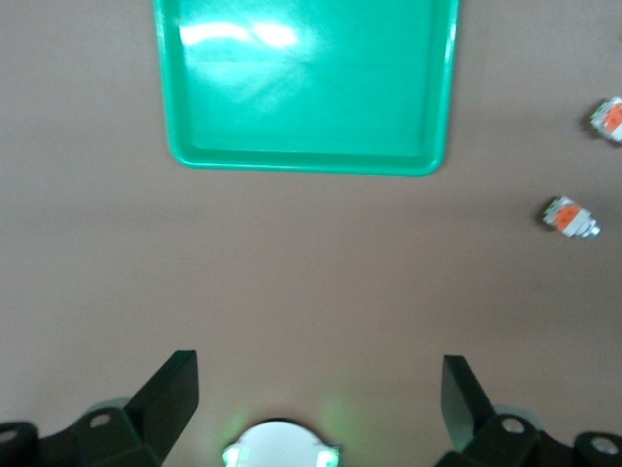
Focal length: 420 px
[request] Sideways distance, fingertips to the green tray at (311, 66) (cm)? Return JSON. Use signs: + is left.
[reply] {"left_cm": 3.2}
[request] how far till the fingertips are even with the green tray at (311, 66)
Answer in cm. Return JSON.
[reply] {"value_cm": 35.4}
